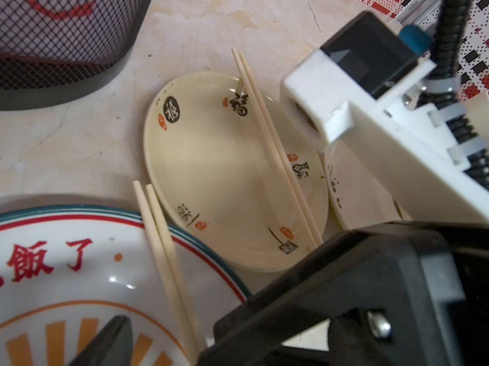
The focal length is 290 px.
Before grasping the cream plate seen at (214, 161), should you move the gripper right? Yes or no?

no

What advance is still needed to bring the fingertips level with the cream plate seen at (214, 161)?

12.6 cm

